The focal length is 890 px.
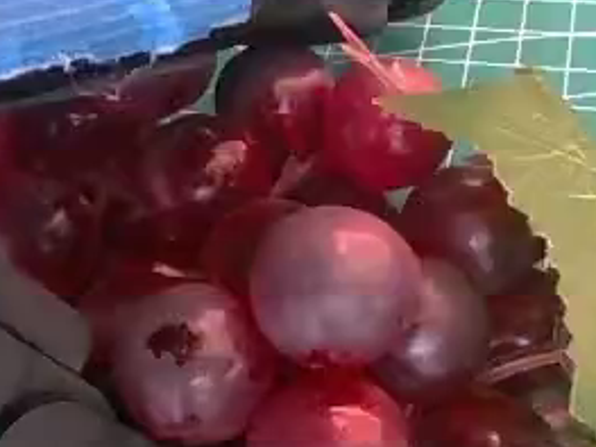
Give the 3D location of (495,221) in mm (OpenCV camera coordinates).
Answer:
(25, 0, 113)

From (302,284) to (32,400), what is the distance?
1.17 inches

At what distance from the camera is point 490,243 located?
11.3 centimetres

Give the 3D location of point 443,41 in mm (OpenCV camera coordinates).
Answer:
(30, -37, 185)

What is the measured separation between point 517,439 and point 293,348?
0.089 ft

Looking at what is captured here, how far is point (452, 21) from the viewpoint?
0.189 metres

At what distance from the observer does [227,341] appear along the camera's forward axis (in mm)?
97

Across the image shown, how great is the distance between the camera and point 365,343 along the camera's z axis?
9.6cm

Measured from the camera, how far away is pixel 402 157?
11.9 centimetres

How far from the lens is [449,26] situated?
0.616 feet

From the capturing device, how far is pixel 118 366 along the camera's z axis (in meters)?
0.094

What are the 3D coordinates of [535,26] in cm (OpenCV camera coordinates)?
(4.9, -4.1, 18.5)

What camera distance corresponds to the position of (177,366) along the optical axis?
94 millimetres

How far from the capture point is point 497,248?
11.3 cm

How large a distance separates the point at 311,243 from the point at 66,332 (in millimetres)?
27
